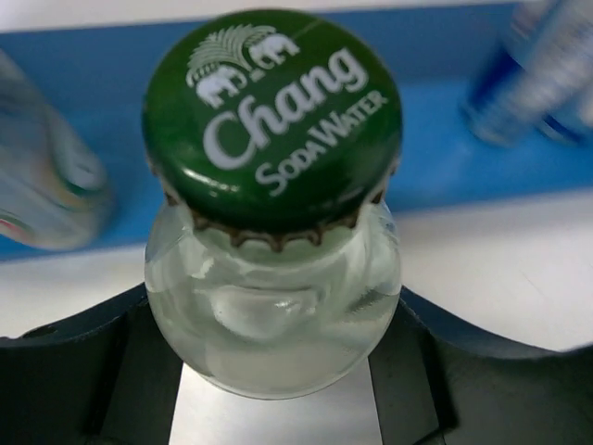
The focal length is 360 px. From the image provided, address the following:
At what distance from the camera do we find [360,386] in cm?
21.4

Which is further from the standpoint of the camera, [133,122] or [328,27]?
[133,122]

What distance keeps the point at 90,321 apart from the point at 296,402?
6.23 inches

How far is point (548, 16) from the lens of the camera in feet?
0.643

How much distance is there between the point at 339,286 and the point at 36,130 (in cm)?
15.6

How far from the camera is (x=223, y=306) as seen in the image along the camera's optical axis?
2.92 inches

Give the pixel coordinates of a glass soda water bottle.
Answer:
(274, 315)

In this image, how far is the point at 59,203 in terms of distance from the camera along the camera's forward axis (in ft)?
0.599

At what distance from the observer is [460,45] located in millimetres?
309

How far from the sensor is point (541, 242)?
25.3 cm

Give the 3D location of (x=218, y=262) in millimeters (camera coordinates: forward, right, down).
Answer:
(68, -14, 7)

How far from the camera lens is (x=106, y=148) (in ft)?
0.850

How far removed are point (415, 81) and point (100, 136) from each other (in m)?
0.247

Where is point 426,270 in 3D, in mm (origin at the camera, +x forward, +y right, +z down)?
(242, 88, 30)

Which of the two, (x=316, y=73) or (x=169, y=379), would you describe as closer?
(x=316, y=73)

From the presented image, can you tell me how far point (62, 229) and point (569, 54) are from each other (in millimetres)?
294

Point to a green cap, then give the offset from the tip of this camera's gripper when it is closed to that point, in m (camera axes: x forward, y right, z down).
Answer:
(274, 111), offset (-0.091, 0.003, -0.036)

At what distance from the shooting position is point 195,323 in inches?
3.14

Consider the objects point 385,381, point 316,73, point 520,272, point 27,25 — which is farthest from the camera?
point 27,25
